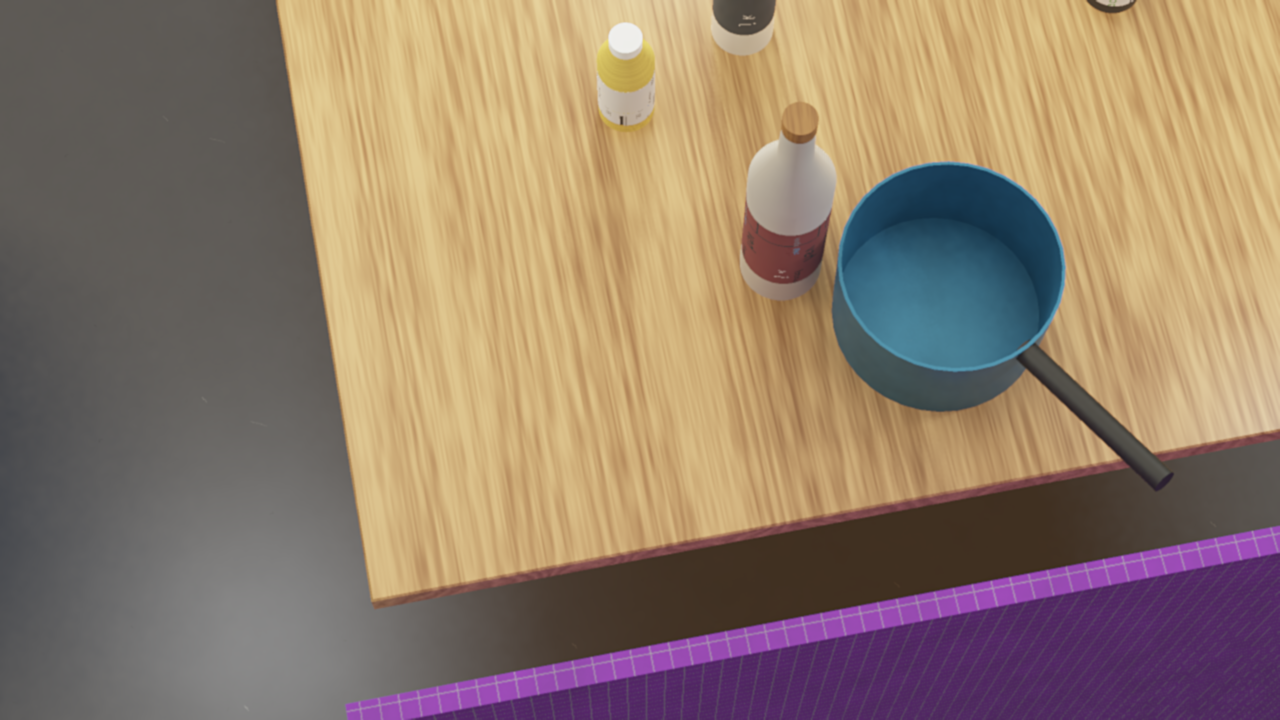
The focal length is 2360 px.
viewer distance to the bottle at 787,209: 2.0 m
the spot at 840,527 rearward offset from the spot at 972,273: 0.6 m
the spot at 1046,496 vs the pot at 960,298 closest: the pot at 960,298
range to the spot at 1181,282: 2.2 m
